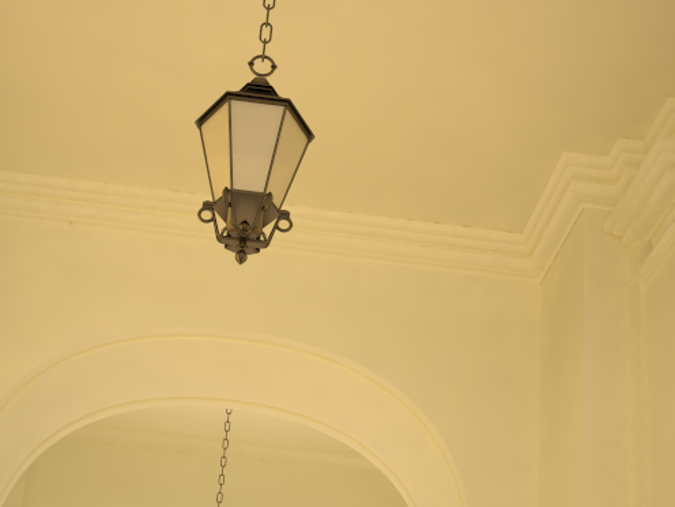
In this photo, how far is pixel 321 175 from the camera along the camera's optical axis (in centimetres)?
880

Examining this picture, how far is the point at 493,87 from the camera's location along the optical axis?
7.92 metres

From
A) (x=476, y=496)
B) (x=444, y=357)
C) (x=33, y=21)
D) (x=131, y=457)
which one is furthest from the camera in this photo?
(x=131, y=457)

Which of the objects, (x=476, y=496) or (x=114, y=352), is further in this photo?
(x=114, y=352)

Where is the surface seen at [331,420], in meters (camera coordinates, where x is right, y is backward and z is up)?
(-0.04, -9.70, -1.33)

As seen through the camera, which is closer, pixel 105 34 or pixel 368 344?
pixel 105 34

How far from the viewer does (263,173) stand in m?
5.00

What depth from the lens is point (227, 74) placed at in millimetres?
7956

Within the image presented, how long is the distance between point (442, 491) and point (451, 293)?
1480 mm

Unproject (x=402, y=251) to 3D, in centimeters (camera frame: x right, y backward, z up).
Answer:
(48, -917, 1)

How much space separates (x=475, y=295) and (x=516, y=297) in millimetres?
314

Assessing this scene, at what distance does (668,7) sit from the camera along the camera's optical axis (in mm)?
7276

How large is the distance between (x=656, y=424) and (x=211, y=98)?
3.53 m

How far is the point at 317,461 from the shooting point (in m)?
13.1

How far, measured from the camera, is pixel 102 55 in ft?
25.8

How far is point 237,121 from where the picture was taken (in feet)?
16.6

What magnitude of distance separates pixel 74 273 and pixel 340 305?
197cm

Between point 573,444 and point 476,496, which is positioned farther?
point 476,496

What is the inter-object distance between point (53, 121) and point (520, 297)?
3611mm

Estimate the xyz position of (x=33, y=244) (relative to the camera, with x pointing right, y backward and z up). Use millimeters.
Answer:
(-2239, -8926, 69)

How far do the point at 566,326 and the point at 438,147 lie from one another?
1.49m

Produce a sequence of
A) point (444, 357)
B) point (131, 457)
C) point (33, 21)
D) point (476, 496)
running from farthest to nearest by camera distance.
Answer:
point (131, 457) > point (444, 357) > point (476, 496) > point (33, 21)

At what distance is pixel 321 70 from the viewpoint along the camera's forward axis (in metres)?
7.88
